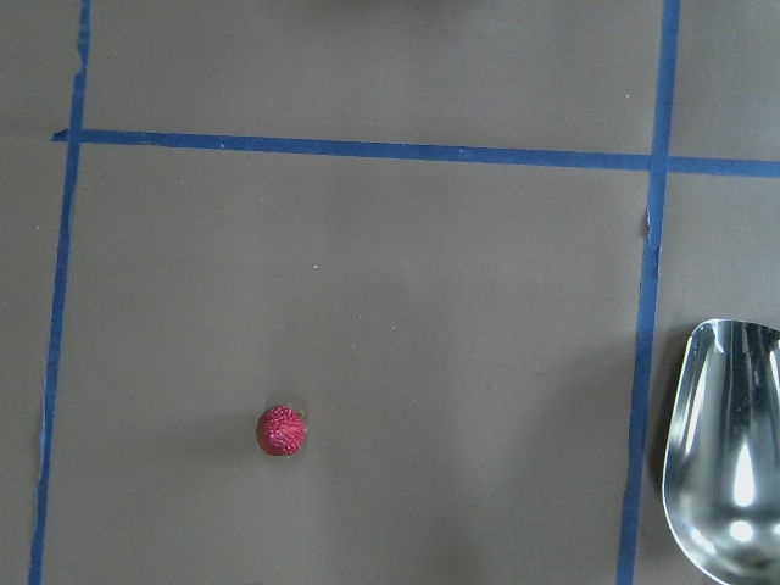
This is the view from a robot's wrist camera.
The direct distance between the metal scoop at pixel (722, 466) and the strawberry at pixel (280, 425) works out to 0.266 metres.
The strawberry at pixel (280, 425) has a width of 0.030 metres.
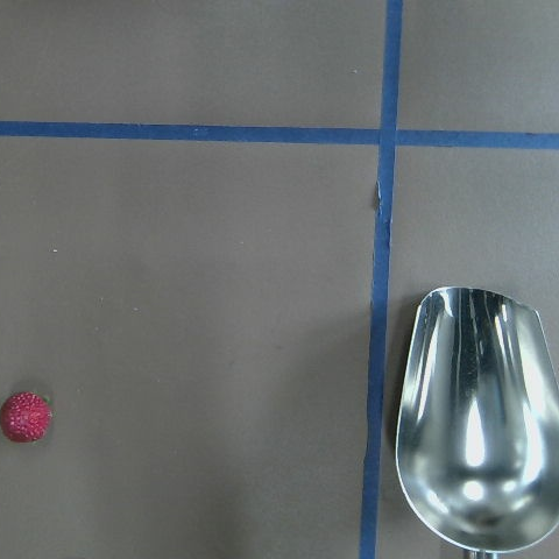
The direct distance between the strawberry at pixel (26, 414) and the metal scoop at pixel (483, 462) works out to 0.282 metres.
